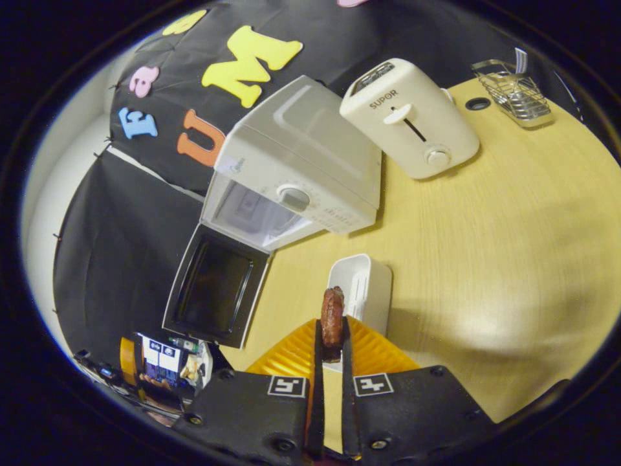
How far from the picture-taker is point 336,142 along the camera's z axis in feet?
0.916

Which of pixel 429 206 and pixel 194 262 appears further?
pixel 194 262

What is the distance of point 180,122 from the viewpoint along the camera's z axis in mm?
649

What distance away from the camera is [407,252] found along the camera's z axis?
0.243m

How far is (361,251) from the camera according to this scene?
1.034 feet

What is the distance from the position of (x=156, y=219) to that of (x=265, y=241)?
1.085 metres

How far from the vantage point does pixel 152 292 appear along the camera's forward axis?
1.017 meters

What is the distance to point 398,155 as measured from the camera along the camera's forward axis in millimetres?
235

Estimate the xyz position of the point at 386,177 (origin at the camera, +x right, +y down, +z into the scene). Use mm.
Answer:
(140, -119, 354)

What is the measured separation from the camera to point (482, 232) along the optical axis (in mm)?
167

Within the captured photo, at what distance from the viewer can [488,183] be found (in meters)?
0.179

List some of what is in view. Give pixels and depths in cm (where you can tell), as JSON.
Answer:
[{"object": "microwave", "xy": [301, 168], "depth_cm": 23.0}, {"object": "small white tray", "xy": [363, 285]}, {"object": "wire basket", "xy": [515, 94]}, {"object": "white toaster", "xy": [408, 120], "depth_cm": 17.7}]

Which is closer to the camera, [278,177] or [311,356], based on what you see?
[311,356]

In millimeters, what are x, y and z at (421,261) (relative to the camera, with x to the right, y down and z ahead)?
(132, 38, 219)

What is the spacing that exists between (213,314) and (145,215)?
1.150 m

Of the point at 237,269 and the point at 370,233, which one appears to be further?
the point at 237,269

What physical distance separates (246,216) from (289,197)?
36.3 centimetres

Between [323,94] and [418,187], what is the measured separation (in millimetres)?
274
